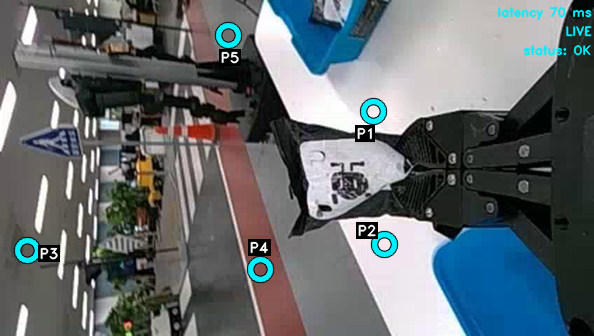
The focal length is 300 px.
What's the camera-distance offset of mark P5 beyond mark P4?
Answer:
0.57 m.
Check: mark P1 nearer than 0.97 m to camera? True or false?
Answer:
True.
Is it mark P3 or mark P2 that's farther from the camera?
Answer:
Mark P3.
